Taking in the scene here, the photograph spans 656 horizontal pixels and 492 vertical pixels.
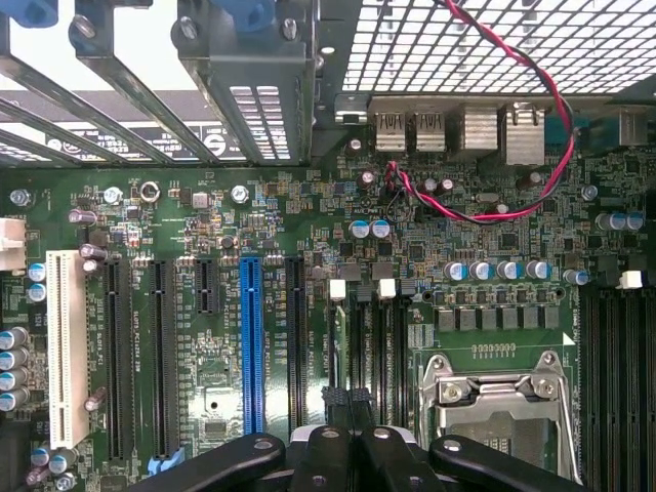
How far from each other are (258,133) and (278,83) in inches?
1.79

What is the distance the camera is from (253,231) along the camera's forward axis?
192 mm

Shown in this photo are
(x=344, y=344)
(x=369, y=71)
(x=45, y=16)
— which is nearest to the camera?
(x=45, y=16)

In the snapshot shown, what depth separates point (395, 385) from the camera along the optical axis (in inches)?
7.62

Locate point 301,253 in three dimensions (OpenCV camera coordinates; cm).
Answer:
(-1.2, 0.1, 19.3)

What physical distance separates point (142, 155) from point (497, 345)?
187 mm

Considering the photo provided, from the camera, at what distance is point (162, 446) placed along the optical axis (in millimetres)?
183

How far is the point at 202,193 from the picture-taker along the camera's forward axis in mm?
190

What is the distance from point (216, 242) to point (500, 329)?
144 mm

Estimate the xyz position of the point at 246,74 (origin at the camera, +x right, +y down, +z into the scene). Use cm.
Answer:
(-1.8, -3.9, 8.9)

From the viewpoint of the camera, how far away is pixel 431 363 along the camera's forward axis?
195mm

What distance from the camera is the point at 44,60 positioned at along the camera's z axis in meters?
0.087

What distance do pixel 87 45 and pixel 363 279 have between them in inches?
5.55

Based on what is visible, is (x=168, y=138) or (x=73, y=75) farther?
(x=168, y=138)

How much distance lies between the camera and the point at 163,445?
18.3 cm

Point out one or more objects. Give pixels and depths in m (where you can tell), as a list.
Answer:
- metal processor socket (496, 405): 0.190 m
- red-and-black twisted cable (567, 135)

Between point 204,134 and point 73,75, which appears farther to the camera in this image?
point 204,134

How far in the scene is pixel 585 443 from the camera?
19.9 cm
